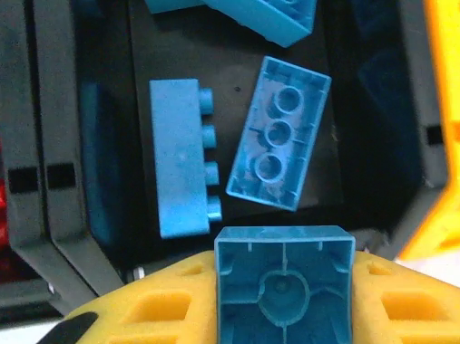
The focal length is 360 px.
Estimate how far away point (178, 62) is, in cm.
17.7
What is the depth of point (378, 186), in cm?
14.9
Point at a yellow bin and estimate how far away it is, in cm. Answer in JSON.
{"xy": [447, 56], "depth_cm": 11.8}
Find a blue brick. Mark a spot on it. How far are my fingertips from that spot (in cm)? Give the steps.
Where the fingertips would meet: at (284, 273), depth ≈ 9.3 cm
Blue brick: at (283, 269), depth ≈ 7.7 cm
Forward = object depth - fingertip depth = 7.7 - 9.3 = -1.6 cm
Right of the fingertips ≈ 0.0 cm
Down from the fingertips ≈ -0.7 cm
Total distance = √(forward² + right² + down²) = √((-1.6)² + 0.0² + (-0.7)²) = 1.7 cm
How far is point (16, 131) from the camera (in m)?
0.095
